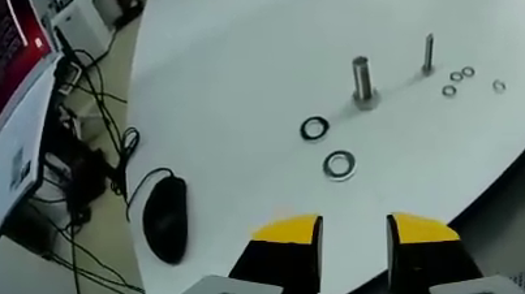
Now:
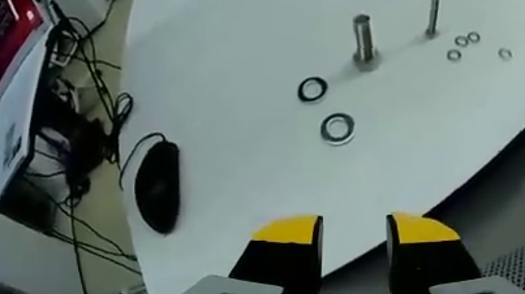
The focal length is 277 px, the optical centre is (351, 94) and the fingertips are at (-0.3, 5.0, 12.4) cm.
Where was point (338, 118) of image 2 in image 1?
[339, 155]
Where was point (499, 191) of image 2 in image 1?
[498, 218]
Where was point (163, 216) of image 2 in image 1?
[171, 248]
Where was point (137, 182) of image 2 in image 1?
[145, 214]
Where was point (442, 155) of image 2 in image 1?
[440, 187]
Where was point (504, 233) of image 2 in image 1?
[505, 259]
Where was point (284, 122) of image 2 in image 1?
[287, 159]
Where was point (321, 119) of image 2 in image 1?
[323, 156]
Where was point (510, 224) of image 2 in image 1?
[510, 248]
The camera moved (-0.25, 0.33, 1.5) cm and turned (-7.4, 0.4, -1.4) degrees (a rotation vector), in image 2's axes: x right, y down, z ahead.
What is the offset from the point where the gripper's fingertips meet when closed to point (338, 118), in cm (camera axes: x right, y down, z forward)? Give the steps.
Same point in image 1: (339, 155)
Lens distortion: small
With the camera's turn undone = (339, 155) rotated by (7.4, -0.4, 1.4) degrees = (336, 118)
Shift in x = 336 − 338 = -2 px, too small to triangulate
Estimated depth ≈ 29.1 cm
Right of the camera = (x − centre x) × depth / focal length = (338 − 351) × 29.1 / 277 = -1.4 cm
Down from the camera = (y − centre y) × depth / focal length = (118 − 94) × 29.1 / 277 = 2.5 cm
From the fingertips = (right, down, depth) − fingertips = (-1.4, 2.5, 29.1) − (-0.3, 5.0, 12.4) = (-1.1, -2.5, 16.7) cm
Between the fingers? no
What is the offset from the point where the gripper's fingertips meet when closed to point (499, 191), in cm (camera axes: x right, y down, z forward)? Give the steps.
Same point in image 1: (498, 218)
Lens distortion: too large to triangulate
Estimated depth ≈ 23.1 cm
Right of the camera ≈ 14.6 cm
Down from the camera ≈ 9.6 cm
From the fingertips = (right, down, depth) − fingertips = (14.6, 9.6, 23.1) − (-0.3, 5.0, 12.4) = (14.9, 4.6, 10.7) cm
Between the fingers? no
